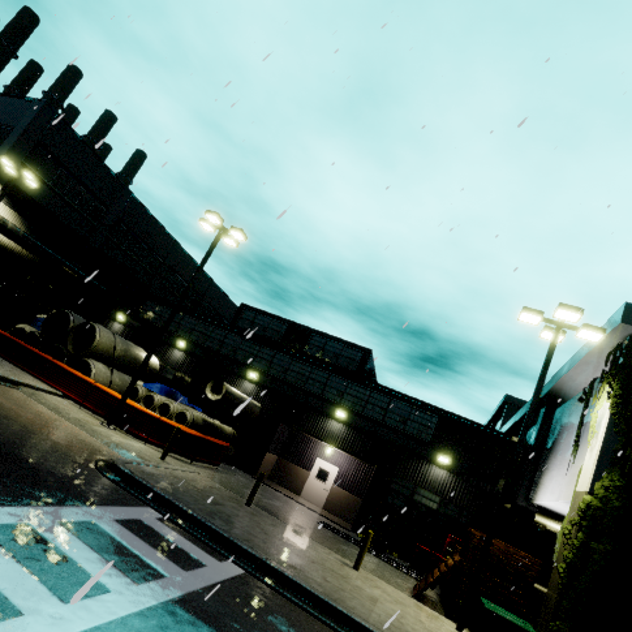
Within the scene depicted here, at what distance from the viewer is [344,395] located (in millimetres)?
24409

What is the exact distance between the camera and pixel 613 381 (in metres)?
12.8

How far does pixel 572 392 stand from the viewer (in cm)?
1908

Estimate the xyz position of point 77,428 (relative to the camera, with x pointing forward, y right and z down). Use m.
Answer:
(14.20, -8.43, 4.00)

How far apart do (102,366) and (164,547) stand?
626 inches

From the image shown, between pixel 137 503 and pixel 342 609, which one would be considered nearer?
pixel 342 609

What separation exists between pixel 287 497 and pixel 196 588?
16.3 meters

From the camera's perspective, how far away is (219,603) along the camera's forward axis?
657cm

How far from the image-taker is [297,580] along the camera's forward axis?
8.69 metres

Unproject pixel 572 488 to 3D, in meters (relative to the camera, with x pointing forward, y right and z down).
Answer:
(14.76, 8.98, 6.10)

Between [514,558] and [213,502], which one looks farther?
[514,558]

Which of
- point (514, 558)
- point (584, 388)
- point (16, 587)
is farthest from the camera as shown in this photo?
point (584, 388)

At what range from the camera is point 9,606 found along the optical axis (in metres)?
4.17

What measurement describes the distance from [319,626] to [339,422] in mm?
16033

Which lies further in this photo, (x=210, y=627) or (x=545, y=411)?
(x=545, y=411)

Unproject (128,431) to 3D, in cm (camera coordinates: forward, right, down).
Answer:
(1672, -779, 485)

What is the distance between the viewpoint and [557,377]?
19.1 m

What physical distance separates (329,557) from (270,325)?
20111 mm

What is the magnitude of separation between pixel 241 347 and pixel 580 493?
19944 millimetres

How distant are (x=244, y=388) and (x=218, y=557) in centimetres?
1746

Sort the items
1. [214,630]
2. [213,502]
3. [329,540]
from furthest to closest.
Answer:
1. [329,540]
2. [213,502]
3. [214,630]

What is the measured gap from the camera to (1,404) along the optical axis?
12.3 metres

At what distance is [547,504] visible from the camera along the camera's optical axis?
1786cm
